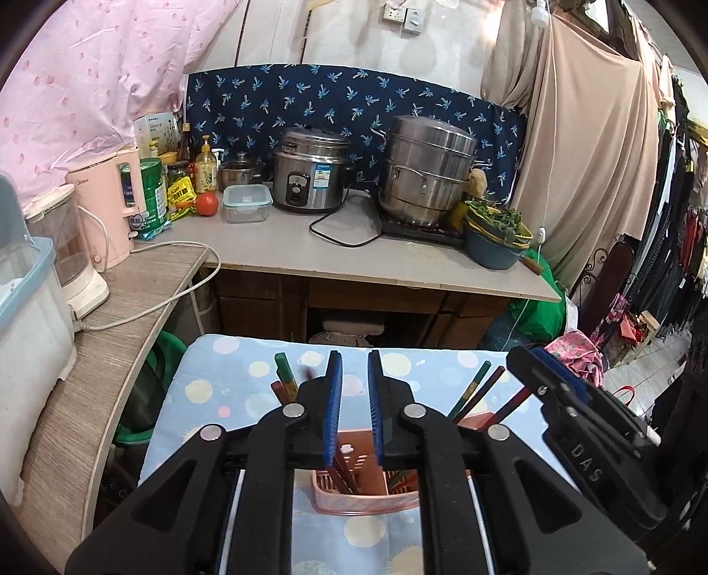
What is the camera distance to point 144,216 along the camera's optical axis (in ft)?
1.76

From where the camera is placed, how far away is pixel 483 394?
204 mm

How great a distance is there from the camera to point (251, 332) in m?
0.86

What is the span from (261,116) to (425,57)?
0.74 m

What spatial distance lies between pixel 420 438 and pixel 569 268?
4.907ft

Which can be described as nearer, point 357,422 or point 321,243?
point 357,422

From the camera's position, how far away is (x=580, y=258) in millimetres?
1008

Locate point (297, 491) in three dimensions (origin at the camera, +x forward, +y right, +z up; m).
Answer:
(0.263, -0.071, -0.254)

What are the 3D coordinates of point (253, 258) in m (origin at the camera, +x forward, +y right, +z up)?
(0.597, -0.234, 0.064)

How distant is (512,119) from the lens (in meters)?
0.87

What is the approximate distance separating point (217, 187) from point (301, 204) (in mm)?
370

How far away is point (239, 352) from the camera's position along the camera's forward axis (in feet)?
1.40

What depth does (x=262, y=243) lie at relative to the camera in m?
0.66

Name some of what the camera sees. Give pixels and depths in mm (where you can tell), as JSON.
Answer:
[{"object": "pink slotted utensil holder", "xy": [354, 498], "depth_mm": 164}, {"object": "blue dotted cloth", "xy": [248, 389], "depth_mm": 373}, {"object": "steel steamer pot", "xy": [427, 173], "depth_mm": 692}, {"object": "pink kettle", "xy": [115, 208]}, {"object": "counter", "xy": [336, 261], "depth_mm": 644}, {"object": "dish box", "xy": [27, 310]}]

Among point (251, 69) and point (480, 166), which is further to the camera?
point (480, 166)

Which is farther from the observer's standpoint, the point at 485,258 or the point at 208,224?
the point at 485,258

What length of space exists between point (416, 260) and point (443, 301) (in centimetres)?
22.5

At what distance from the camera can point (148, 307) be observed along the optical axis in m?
0.37
